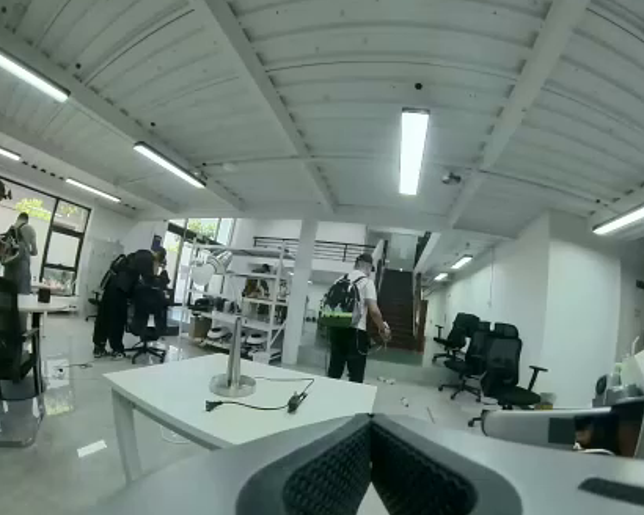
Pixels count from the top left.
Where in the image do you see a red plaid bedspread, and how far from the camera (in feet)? I don't see the red plaid bedspread anywhere in the frame.
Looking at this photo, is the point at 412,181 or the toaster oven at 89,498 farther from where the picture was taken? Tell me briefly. I can't find the toaster oven in this picture.
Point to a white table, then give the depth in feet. 162,409, 1.5 ft
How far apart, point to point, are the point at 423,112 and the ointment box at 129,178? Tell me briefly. This photo doesn't show any ointment box.
